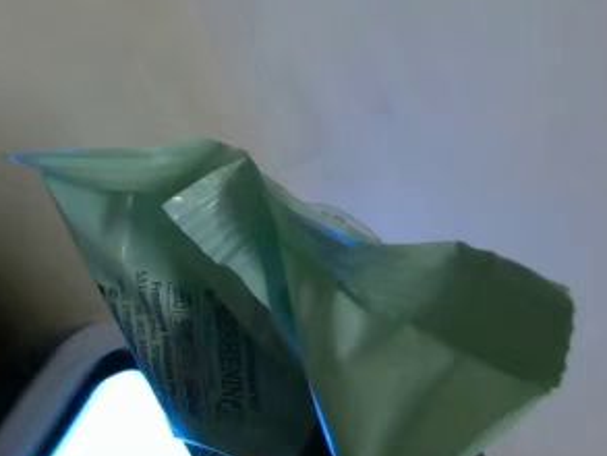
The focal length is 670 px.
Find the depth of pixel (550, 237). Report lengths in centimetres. 22.7
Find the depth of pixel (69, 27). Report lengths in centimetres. 21.0
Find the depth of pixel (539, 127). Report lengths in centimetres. 20.8
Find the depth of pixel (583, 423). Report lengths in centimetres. 27.0
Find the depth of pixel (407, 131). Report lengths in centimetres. 21.4
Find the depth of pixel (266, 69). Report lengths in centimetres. 21.0
